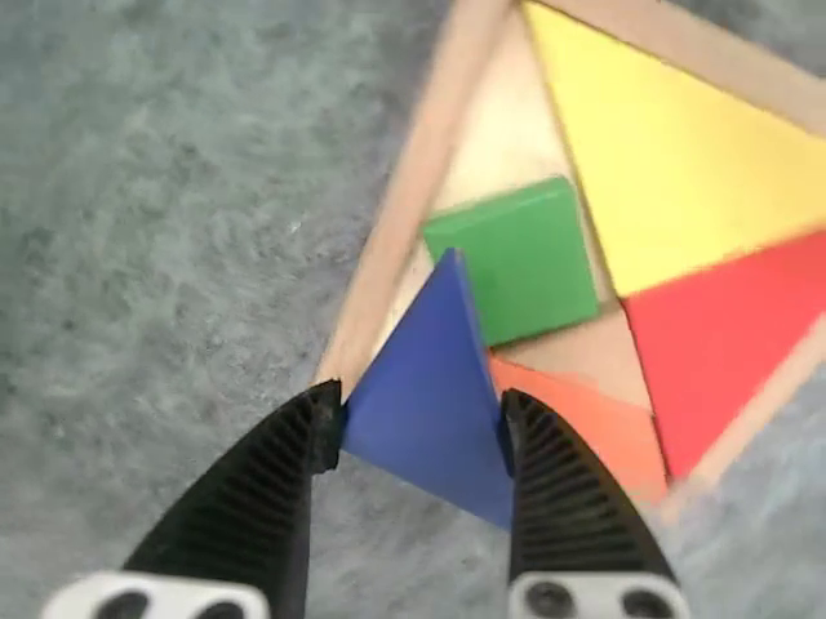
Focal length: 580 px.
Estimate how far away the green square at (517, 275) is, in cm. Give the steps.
Real span ~ 3.7 cm
Edge pixels: (494, 197), (535, 334)
Span in the image = sqrt((535 - 494)**2 + (334 - 197)**2) = 143 px
Distance = focal length * real span / span in the image = 580 * 3.7 / 143 = 15.0 cm
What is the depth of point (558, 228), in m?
0.140
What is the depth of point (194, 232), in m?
0.146
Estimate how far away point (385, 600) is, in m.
0.222
